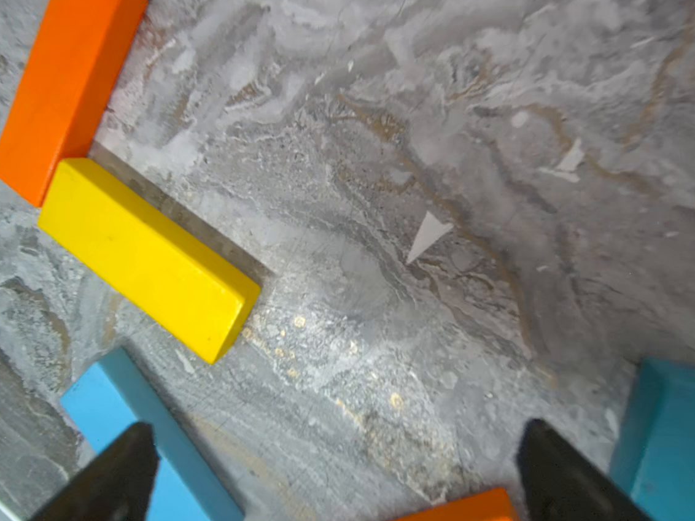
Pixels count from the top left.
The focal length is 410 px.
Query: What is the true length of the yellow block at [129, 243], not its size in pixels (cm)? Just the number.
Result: 9.1
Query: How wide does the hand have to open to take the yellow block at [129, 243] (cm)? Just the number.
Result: 3.2
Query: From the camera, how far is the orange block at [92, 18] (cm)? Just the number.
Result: 15.0
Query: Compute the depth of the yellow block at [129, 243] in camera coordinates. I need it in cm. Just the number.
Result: 15.5
